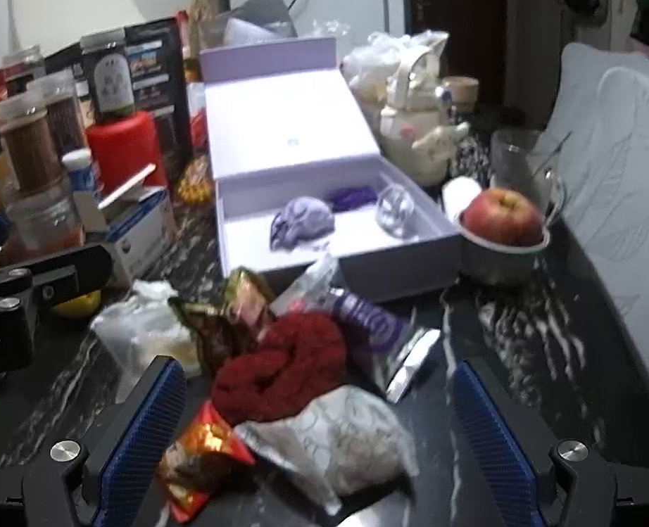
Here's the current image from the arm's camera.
> Does the spot at (x=366, y=66) fall at a range of less than 90 cm from the camera? True or false?
true
> Does the spot at (x=69, y=153) fall at a range of less than 20 cm from the camera? True or false?
false
> Does the spot at (x=579, y=438) fall at a range of less than 13 cm from the camera? True or false?
false
> Does the spot at (x=484, y=501) fall at a range of less than 50 cm from the camera? True or false?
true
> Does the spot at (x=643, y=40) fall at a range of less than 310 cm from the camera? True or false?
true
